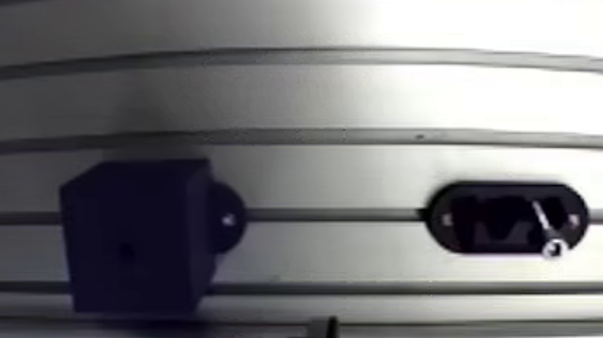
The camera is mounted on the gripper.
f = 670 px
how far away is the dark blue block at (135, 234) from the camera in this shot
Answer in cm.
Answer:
It's about 34.4 centimetres away.
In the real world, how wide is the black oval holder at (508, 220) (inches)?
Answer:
I'd put it at 1.8 inches.
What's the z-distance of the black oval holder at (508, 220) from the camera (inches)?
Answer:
Its depth is about 15.7 inches.
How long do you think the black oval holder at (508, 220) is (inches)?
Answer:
It measures roughly 4.3 inches.
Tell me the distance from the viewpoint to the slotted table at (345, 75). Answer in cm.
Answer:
Around 39.1 centimetres.
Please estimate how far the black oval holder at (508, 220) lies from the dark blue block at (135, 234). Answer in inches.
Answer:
I get 8.5 inches.
